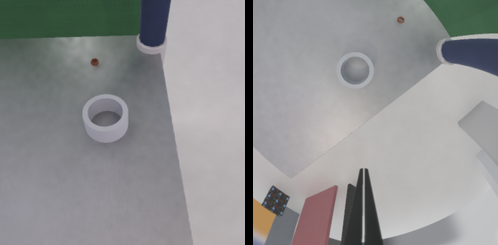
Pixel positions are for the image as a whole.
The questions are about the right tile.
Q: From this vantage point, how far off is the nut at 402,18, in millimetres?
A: 293 millimetres
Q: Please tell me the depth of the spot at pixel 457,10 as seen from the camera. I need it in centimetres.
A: 33.2 centimetres
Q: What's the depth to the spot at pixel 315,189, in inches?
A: 69.0 inches
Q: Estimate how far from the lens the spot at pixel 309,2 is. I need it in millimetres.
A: 244 millimetres
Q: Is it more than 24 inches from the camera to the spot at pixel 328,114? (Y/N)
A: N
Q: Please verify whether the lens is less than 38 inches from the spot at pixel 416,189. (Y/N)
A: N
